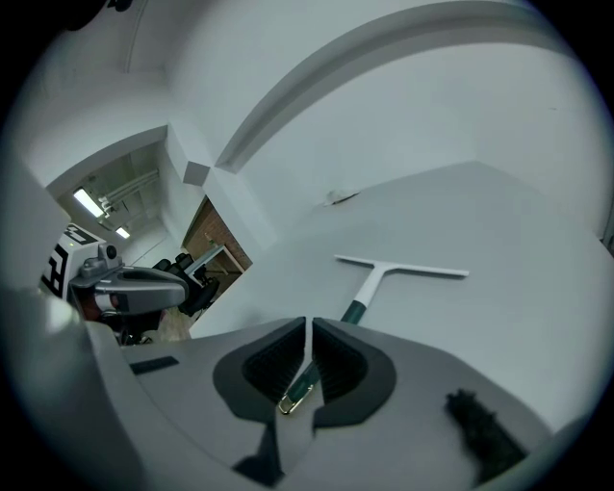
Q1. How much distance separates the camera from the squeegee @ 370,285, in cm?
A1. 20.0 cm

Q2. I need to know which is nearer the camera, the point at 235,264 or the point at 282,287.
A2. the point at 282,287

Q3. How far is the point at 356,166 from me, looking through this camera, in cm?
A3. 74.9 cm

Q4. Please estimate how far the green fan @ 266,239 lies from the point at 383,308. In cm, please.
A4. green fan not visible

